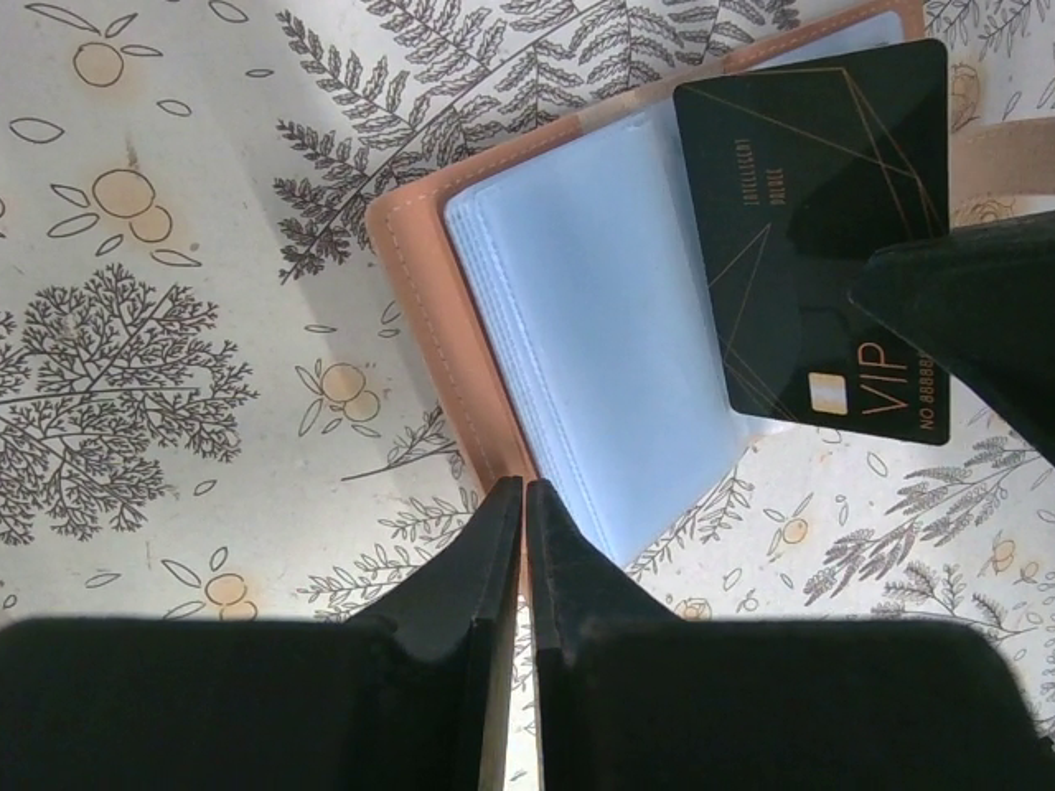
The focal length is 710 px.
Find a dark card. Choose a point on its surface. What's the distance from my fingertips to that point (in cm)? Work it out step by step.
Where the fingertips would meet: at (525, 492), depth ~ 14.9 cm
Dark card: at (816, 139), depth ~ 14.2 cm
Ahead = object depth - fingertip depth = 14.2 - 14.9 = -0.7 cm
Right of the fingertips ~ 5.9 cm
Down from the fingertips ~ -7.2 cm
Straight-line distance = sqrt(ahead**2 + right**2 + down**2) = sqrt((-0.7)**2 + 5.9**2 + (-7.2)**2) = 9.3 cm
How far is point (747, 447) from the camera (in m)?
0.201
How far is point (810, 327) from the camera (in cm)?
16.2
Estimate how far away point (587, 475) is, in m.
0.159
